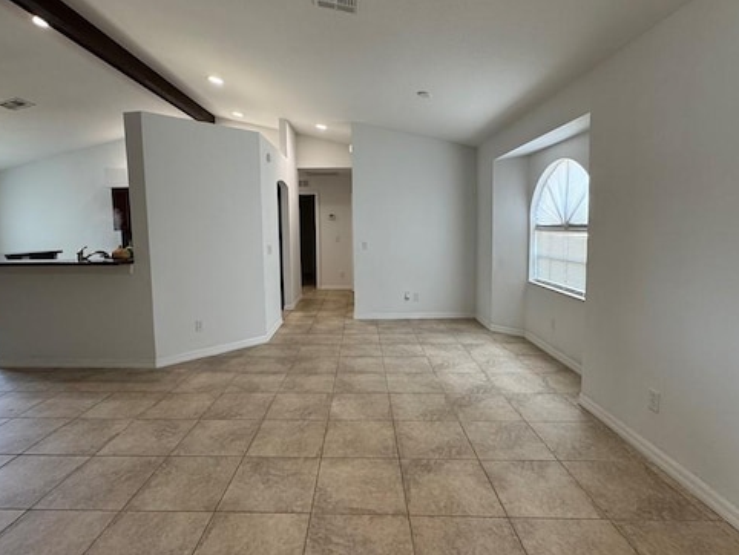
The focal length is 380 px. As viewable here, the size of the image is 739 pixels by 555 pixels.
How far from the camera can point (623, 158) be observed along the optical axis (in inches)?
98.4

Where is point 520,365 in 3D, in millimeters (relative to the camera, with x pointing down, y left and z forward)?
(867, -1502, 3991)

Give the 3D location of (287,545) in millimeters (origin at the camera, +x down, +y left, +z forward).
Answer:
(1167, 368, 1733)

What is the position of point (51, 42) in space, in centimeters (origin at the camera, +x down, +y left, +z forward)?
(-237, 320, 350)

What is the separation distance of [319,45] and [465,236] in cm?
359

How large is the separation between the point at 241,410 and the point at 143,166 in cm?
250

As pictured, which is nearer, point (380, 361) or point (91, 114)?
point (380, 361)

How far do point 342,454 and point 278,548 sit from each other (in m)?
0.74

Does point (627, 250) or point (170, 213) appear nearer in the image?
point (627, 250)

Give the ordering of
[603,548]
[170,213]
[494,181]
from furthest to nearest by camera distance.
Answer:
[494,181]
[170,213]
[603,548]

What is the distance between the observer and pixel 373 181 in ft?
18.1

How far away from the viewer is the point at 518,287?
5042 mm

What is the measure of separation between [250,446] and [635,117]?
3.16 m

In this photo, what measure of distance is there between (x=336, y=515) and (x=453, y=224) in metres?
4.52

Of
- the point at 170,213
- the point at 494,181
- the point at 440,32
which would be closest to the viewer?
the point at 440,32

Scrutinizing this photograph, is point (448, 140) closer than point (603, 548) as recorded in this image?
No

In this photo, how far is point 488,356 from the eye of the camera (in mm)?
4247

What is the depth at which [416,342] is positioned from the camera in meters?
4.74

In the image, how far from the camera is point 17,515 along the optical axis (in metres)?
1.85

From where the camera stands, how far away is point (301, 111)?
17.0ft

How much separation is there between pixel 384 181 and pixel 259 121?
2717 millimetres

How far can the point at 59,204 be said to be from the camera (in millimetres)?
7076

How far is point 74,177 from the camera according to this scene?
703 centimetres
